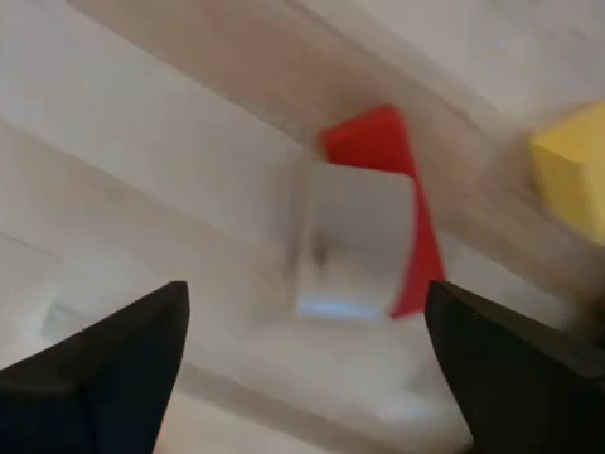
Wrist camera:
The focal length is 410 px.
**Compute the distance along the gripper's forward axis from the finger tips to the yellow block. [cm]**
roughly 4.3 centimeters

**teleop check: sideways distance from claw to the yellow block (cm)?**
right 9.3 centimeters

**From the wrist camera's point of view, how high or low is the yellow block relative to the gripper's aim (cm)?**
up 3.3 centimeters

